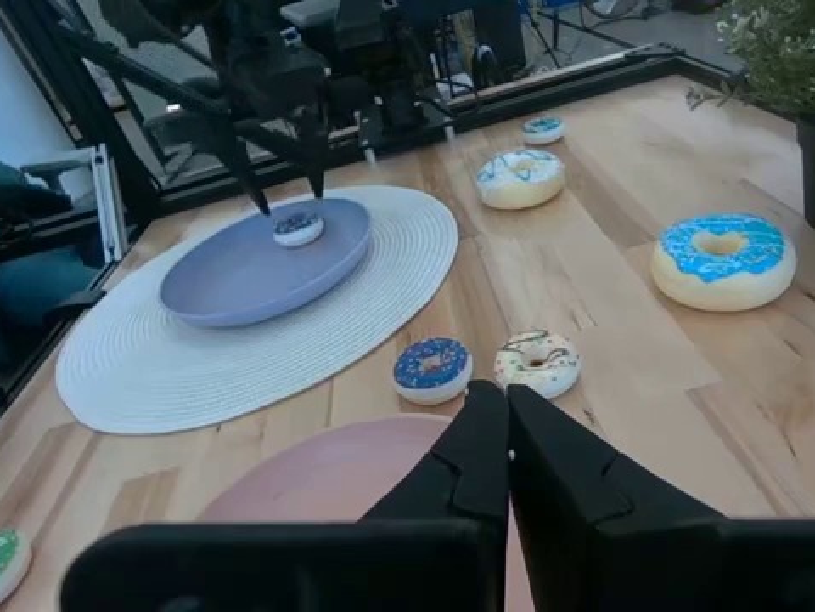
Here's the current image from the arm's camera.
From the camera's view, which side of the blue-iced donut seen at x=433, y=371 should I push, right or left, to slide it away from the blue donut seen at x=758, y=257?
right
If the blue donut seen at x=758, y=257 and the blue-iced donut seen at x=433, y=371 swapped places, on which side of the blue donut seen at x=758, y=257 would the blue-iced donut seen at x=433, y=371 then be in the image, right or left?
right
Scanning the photo from top to bottom, which of the blue-iced donut seen at x=433, y=371 or the blue donut seen at x=758, y=257 would you reach first?
the blue donut
With y measured downward from the top of the image, whose center has the higher y number, the blue-iced donut seen at x=433, y=371 or the blue donut seen at x=758, y=257?
the blue-iced donut
